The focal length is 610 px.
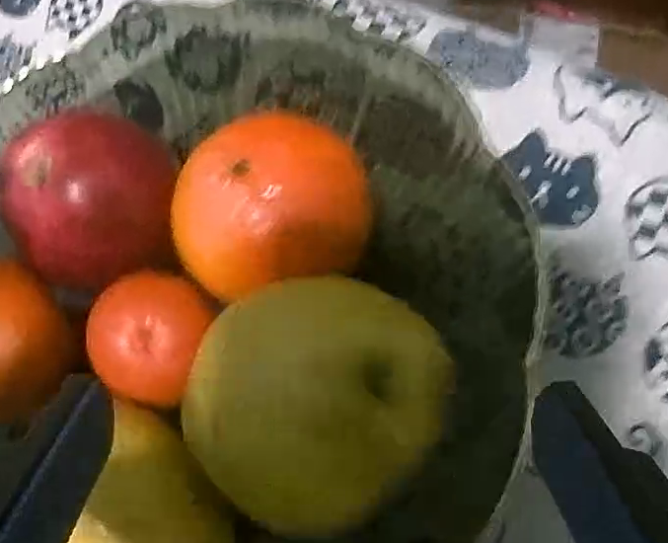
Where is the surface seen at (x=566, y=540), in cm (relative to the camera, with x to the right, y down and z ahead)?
(6.9, 8.1, 15.9)

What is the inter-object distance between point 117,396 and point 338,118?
0.441 ft

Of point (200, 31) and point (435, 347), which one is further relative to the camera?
point (200, 31)

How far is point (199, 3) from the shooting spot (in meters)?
0.259

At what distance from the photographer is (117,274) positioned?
204 millimetres

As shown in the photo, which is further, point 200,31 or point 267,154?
point 200,31

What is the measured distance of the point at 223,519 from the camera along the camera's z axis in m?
0.167

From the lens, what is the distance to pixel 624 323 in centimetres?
18.1

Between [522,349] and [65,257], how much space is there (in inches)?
5.90

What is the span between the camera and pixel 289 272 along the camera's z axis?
0.597 ft

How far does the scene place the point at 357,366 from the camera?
5.42 inches

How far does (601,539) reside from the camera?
0.082 metres

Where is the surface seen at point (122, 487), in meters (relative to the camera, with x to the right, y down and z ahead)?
(-0.057, 0.060, 0.153)

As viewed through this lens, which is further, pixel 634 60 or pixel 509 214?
pixel 634 60

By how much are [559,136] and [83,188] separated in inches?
6.75

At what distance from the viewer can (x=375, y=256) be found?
212 millimetres

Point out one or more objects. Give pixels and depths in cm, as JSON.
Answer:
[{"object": "pear", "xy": [317, 404], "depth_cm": 13.5}]

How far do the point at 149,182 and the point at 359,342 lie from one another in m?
0.101
